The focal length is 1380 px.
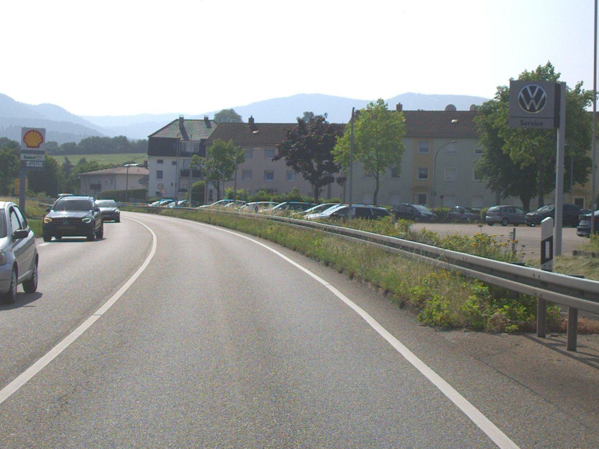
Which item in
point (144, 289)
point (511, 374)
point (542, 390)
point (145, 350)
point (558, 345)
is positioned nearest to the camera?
point (542, 390)

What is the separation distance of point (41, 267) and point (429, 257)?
21.0 ft

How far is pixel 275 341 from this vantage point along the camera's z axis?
49.9 ft

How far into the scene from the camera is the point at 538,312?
16.8 m

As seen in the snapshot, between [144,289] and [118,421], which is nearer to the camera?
[118,421]

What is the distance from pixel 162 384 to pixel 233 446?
2872 mm

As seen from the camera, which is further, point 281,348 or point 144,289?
point 144,289

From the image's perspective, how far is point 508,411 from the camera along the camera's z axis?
1014cm

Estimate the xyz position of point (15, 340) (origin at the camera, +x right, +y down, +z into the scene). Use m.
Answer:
(-3.11, 1.27, 15.06)

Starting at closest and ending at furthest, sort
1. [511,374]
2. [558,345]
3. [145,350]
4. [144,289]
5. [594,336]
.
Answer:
[511,374]
[145,350]
[558,345]
[594,336]
[144,289]

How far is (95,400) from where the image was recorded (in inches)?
420

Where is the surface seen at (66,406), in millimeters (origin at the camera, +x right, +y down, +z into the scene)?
(-1738, 1349, 10251)

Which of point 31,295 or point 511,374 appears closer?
point 511,374

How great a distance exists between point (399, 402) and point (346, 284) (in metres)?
14.5

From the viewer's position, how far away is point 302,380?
1189 centimetres

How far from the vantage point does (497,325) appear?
16200mm

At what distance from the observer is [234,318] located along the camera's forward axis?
18044 millimetres

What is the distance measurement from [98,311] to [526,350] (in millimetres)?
6592

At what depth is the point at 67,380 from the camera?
459 inches

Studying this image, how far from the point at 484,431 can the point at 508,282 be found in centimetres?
734

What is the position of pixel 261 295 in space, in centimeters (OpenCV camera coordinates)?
(-62, 115, 2243)

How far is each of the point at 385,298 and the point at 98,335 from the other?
23.7 feet

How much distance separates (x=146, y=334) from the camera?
15.8 meters
